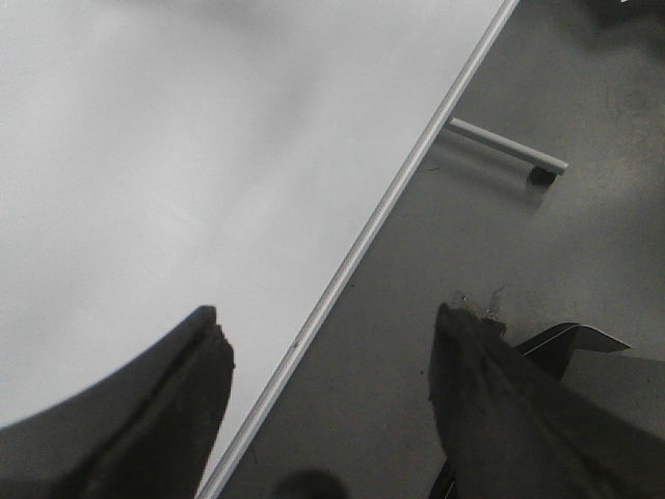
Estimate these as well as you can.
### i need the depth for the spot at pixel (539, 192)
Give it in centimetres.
119.1 centimetres

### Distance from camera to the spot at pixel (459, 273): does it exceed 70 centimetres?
Yes

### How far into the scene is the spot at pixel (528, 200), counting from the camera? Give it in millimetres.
1189 millimetres

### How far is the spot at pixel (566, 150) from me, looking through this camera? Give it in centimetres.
122.0 centimetres

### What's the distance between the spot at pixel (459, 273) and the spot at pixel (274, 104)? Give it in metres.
0.839 metres

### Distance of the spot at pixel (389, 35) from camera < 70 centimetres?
Yes

